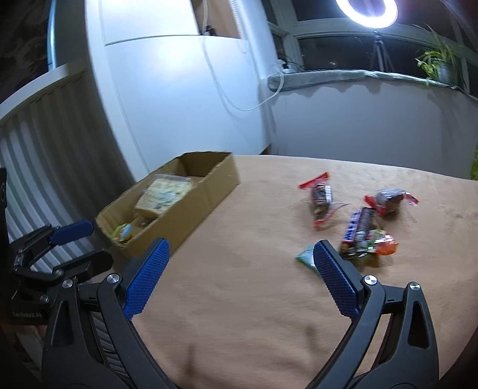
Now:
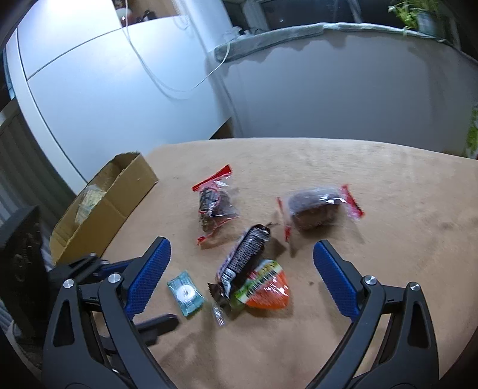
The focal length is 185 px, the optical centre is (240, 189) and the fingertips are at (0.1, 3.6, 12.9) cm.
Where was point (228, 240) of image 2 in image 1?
[336, 224]
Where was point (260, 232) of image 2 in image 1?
[370, 210]
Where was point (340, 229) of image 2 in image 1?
[403, 215]
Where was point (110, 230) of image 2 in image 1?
[195, 219]
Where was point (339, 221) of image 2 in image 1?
[401, 211]
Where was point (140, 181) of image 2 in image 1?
[229, 178]
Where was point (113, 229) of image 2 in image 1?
[198, 218]
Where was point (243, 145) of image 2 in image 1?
[319, 163]
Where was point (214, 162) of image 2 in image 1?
[300, 172]
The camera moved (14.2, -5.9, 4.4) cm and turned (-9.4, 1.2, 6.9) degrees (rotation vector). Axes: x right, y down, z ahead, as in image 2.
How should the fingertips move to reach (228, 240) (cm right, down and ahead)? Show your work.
Match in image 1: (336, 224)
Lens distortion: too large to triangulate
Depth ~ 18.5 cm
Right of the camera = (x - centre x) * depth / focal length = (228 - 240) * 18.5 / 185 = -1.2 cm
Down from the camera = (y - centre y) * depth / focal length = (240 - 189) * 18.5 / 185 = 5.1 cm
Offset = (right, down, depth) - fingertips = (-1.2, 5.1, 18.5) - (0.1, 3.6, 12.9) = (-1.3, 1.5, 5.6) cm
If I closed now, would that point be between the fingertips? no
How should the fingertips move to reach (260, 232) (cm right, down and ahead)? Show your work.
Match in image 1: (370, 210)
Lens distortion: too large to triangulate
Depth ~ 14.7 cm
Right of the camera = (x - centre x) * depth / focal length = (260 - 240) * 14.7 / 185 = 1.6 cm
Down from the camera = (y - centre y) * depth / focal length = (232 - 189) * 14.7 / 185 = 3.4 cm
Offset = (right, down, depth) - fingertips = (1.6, 3.4, 14.7) - (0.1, 3.6, 12.9) = (1.5, -0.2, 1.8) cm
If I closed now, would that point be between the fingertips? no
